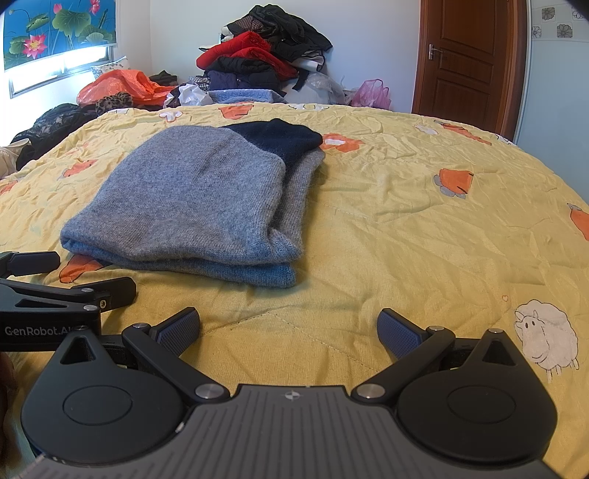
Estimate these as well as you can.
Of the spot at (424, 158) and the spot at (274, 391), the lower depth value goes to the spot at (274, 391).
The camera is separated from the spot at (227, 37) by 165 centimetres.
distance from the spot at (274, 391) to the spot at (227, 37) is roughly 237 centimetres
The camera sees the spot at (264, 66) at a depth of 151 centimetres.
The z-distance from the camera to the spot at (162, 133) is 29 centimetres.
